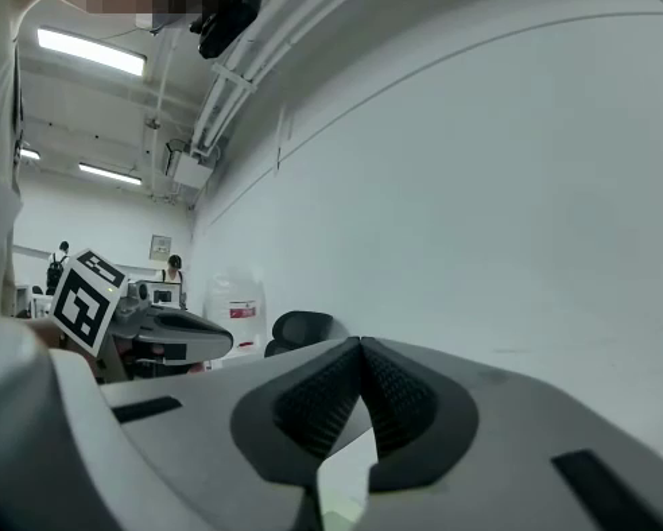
Is the spot at column 341, row 290 farther from the camera than the spot at column 276, row 309, or is it the other way around? Reply in plain English.
It would be the spot at column 276, row 309.
Are the camera and the spot at column 422, row 224 separated by more than 13in? Yes or no?
Yes
How far are the spot at column 469, row 245 and the spot at column 422, row 224 from each other? Reply in plain English.
I'd say 6.7in.
